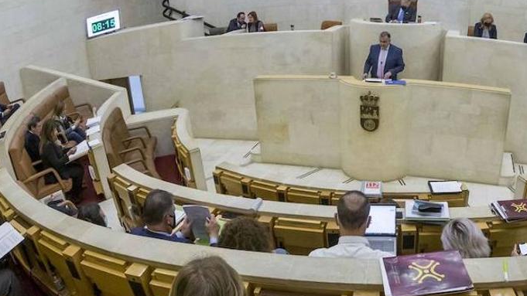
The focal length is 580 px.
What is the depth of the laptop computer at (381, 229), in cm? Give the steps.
Opposite edges: (381, 204), (381, 252)
Actual size ≈ 31.1 cm
Apparent size = 252 − 204 = 48 px
Depth = focal length × actual size / apparent size = 580 × 31.1 / 48 = 375.8 cm
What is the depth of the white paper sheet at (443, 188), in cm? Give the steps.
Opposite edges: (429, 187), (462, 187)
Actual size ≈ 33.4 cm
Apparent size = 462 − 429 = 33 px
Depth = focal length × actual size / apparent size = 580 × 33.4 / 33 = 587.0 cm
